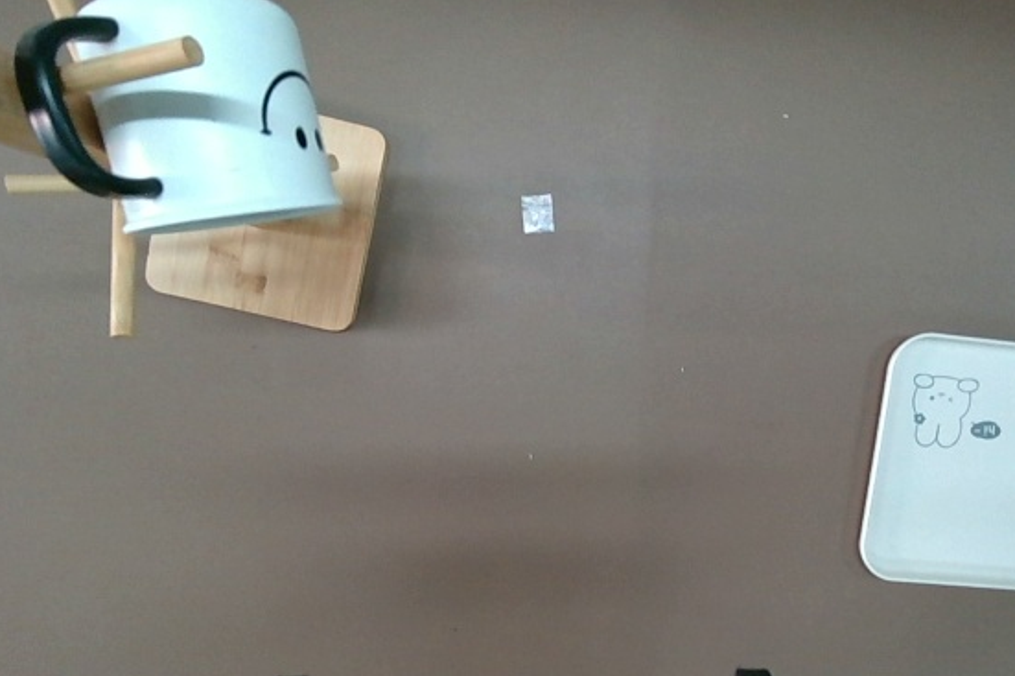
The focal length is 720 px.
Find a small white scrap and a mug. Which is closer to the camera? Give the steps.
Small white scrap: pixel (536, 207), depth ≈ 57.2 cm
Mug: pixel (212, 144), depth ≈ 28.3 cm
Comparison: 28.3 < 57.2
Closer to the camera: mug
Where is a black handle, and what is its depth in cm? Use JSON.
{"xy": [37, 74], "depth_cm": 24.4}
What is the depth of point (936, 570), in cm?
63.7
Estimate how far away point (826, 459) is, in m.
0.62
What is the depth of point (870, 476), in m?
0.62
